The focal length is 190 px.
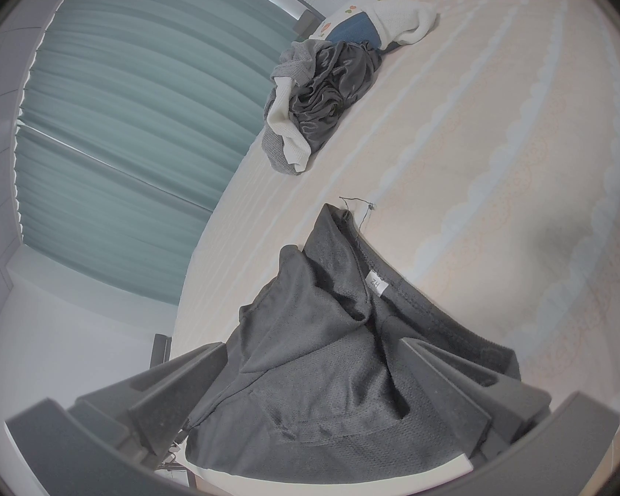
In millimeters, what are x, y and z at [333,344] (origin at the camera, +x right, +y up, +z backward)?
(17, -70, -130)

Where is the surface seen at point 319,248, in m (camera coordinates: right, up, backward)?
(0.009, -0.001, -0.178)

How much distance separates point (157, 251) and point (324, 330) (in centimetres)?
227.9

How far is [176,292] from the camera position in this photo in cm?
214.8

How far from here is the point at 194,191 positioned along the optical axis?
4.875 feet

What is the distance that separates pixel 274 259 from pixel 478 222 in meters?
0.24

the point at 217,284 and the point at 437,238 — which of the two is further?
the point at 217,284

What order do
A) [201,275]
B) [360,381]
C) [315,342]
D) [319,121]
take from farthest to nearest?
[201,275]
[319,121]
[315,342]
[360,381]

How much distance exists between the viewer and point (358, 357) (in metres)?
0.11

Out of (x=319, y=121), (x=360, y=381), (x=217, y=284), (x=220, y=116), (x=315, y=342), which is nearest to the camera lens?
(x=360, y=381)

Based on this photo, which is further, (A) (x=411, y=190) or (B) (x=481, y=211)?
(A) (x=411, y=190)

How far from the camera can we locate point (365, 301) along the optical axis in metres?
0.13

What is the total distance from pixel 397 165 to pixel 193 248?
83.87 inches

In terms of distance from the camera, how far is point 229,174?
4.890 ft

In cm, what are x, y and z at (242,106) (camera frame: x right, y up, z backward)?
(-50.2, 106.2, -118.1)

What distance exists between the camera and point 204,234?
4.041 ft

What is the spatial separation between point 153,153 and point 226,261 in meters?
1.48

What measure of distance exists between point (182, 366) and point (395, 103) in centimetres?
30.1

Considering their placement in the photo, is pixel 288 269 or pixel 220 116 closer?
pixel 288 269

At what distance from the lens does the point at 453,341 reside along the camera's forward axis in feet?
0.26

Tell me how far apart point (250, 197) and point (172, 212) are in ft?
4.94

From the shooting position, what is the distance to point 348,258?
0.491 feet

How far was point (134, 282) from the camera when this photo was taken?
1838mm
